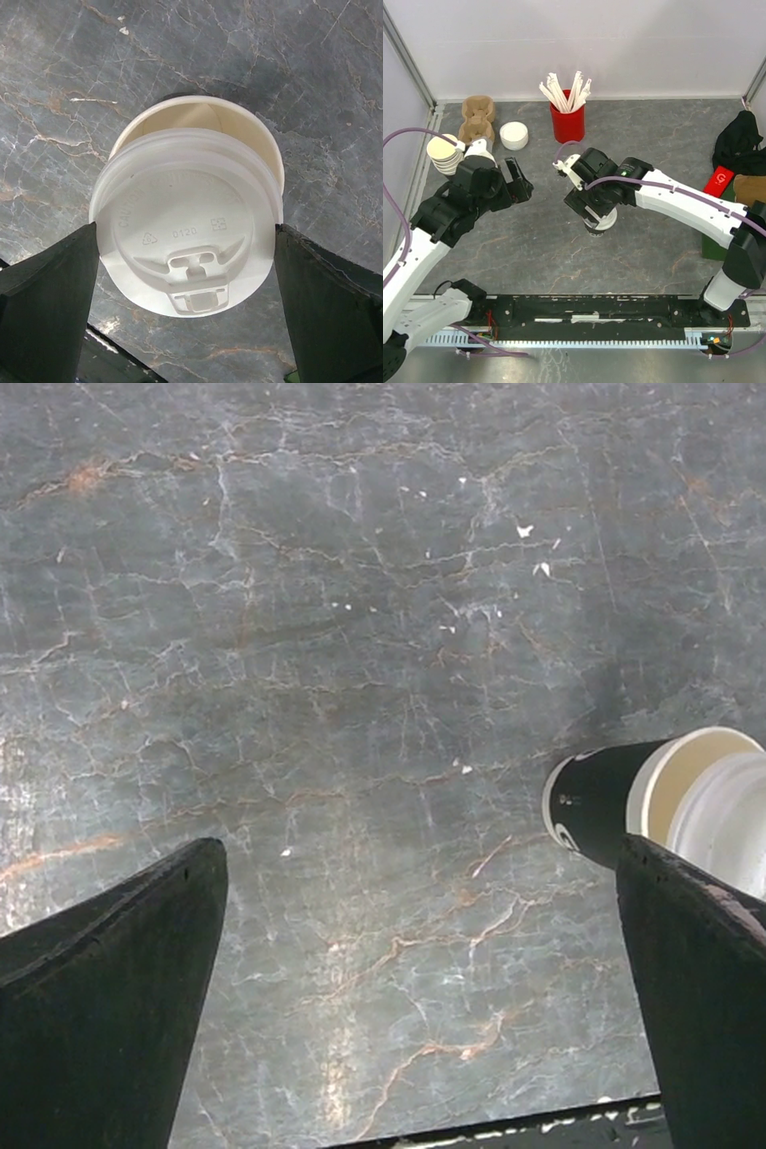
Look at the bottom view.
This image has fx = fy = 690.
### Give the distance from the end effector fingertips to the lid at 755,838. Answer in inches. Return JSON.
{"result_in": 8.3}

